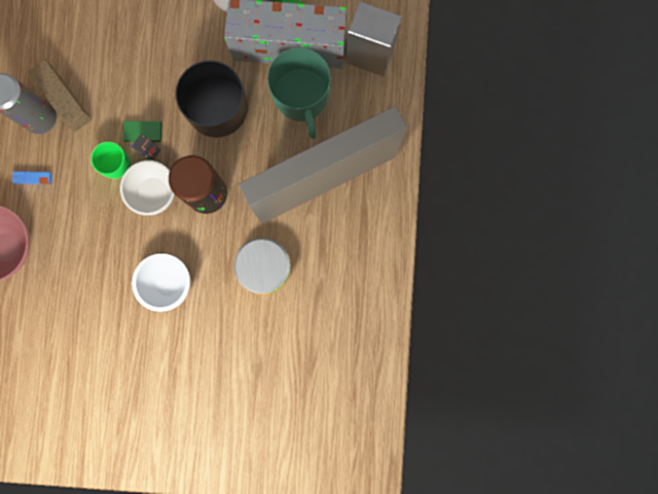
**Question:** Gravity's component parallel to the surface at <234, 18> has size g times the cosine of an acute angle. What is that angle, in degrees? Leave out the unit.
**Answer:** 90

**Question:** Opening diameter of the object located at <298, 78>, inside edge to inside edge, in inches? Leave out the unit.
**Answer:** 4

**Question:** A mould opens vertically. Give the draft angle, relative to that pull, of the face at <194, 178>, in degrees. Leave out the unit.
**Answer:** 90

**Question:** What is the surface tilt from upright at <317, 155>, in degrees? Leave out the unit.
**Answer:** 90

